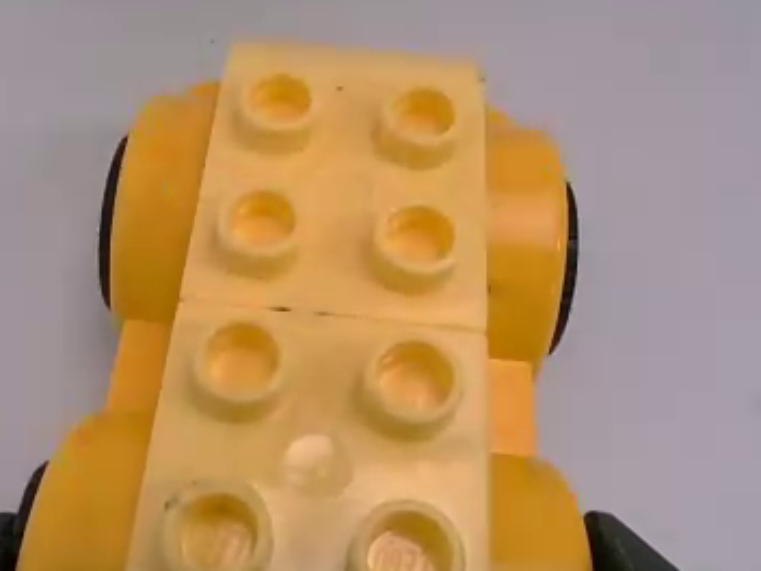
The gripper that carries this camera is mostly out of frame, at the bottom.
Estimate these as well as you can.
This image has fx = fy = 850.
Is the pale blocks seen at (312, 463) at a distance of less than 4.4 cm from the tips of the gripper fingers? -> yes
